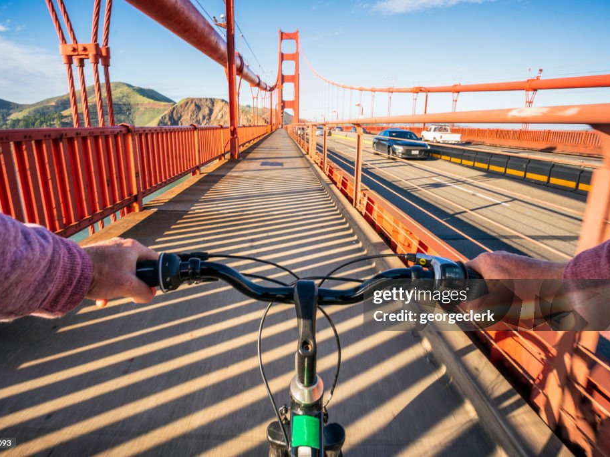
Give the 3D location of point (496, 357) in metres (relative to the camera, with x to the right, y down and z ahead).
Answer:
(1.09, 0.74, 1.99)

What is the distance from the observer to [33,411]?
1.62m

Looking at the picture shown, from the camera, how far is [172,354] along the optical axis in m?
2.09

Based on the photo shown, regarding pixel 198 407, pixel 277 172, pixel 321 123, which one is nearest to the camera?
pixel 198 407

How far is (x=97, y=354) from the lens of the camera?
2.06 m

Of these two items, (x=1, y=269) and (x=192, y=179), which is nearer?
(x=1, y=269)

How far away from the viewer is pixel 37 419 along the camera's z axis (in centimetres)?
158

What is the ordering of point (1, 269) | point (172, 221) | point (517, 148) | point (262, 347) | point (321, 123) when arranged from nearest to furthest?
point (1, 269)
point (262, 347)
point (172, 221)
point (321, 123)
point (517, 148)

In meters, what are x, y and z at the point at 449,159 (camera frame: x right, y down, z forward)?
(7.44, -3.57, 17.92)

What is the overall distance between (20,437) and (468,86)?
23.2ft

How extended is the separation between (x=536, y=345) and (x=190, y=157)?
8007mm

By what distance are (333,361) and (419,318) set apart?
661 millimetres

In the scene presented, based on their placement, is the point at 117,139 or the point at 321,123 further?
the point at 321,123

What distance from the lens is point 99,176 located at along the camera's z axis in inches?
162

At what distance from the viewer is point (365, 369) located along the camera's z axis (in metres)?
2.02

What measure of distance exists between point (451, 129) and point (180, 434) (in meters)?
30.6

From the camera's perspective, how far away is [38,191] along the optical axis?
300 cm

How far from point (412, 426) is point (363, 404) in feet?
0.81

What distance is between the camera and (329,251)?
3.76 m

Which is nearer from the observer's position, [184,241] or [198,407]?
[198,407]

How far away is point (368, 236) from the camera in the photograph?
384cm

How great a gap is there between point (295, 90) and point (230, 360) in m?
67.6

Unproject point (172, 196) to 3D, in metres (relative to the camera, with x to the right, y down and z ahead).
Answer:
(-2.42, -0.58, 6.21)
